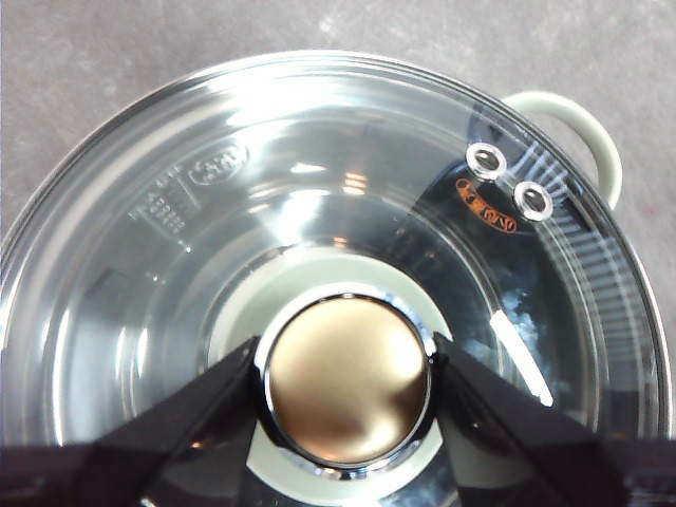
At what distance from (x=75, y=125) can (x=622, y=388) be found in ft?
1.156

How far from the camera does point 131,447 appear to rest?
79 millimetres

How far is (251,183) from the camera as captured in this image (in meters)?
0.185

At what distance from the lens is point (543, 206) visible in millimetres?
188

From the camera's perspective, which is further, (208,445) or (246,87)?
(246,87)

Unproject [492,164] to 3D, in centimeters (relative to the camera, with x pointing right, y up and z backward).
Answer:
(5.7, 3.5, -18.7)

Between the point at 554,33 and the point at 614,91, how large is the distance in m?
0.064

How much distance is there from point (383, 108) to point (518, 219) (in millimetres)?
68

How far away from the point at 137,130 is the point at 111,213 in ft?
0.099

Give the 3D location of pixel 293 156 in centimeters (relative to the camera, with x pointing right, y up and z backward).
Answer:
(-2.0, 3.8, -18.6)

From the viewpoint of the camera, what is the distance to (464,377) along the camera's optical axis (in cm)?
11.3

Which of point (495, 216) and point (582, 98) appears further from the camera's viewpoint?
point (582, 98)

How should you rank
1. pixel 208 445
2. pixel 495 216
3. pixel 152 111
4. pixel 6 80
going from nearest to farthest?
pixel 208 445
pixel 152 111
pixel 495 216
pixel 6 80

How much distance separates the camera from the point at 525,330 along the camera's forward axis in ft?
0.633

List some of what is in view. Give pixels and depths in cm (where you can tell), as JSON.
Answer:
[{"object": "clear lid", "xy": [212, 211]}, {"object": "knob", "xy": [348, 381], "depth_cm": 12.0}]

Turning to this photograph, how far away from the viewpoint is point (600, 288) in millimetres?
190

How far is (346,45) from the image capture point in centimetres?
35.7

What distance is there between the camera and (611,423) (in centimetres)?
18.2
